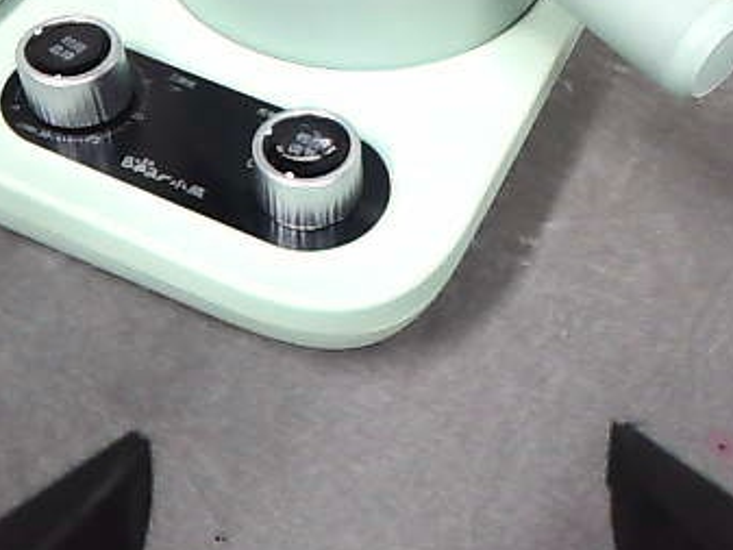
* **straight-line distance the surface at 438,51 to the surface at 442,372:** 11.1 centimetres.
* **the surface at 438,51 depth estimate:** 33.8 centimetres.
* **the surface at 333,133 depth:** 29.6 centimetres.
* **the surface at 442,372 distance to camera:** 33.5 centimetres.
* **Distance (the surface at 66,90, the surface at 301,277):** 9.5 centimetres.
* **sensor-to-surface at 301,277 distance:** 28.9 centimetres.
